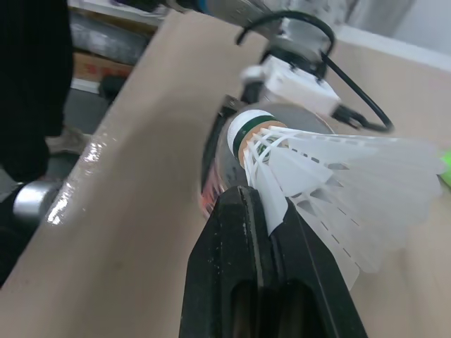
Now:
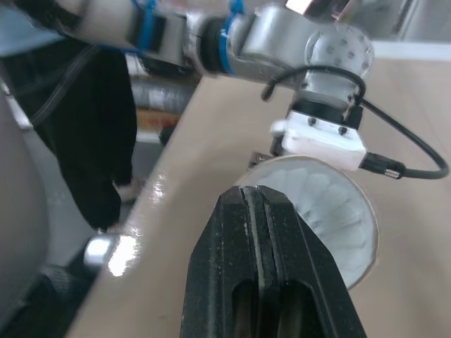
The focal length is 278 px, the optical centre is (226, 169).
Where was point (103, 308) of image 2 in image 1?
[50, 255]
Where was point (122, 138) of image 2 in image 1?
[54, 81]
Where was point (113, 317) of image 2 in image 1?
[62, 264]
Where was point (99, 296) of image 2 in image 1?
[45, 242]
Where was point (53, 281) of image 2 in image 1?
out of view
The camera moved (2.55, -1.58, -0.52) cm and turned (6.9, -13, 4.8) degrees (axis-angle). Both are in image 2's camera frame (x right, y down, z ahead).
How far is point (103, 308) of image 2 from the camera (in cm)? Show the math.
In image 1: (50, 255)
Lens distortion: small
With the camera's turn undone = (50, 255) rotated by (-6.9, 13, -4.8) degrees = (131, 293)
Parallax in x = 131 - 103 = 28 px
Pixels from centre = 131 - 226 = -95 px
Depth = (focal length * move right - pixels from centre * move ahead) / parallax = (278 * 2.55 - (-95) * (-0.52)) / 28 = (708.9 - 49.4) / 28 = 659.5 / 28 = 23.6 cm
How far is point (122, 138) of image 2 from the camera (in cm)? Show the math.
In image 1: (54, 81)
Lens distortion: small
With the camera's turn undone = (54, 81) rotated by (-6.9, 13, -4.8) degrees = (130, 134)
Parallax in x = 130 - 122 = 8 px, too small to triangulate
Estimated depth: about 92.2 cm
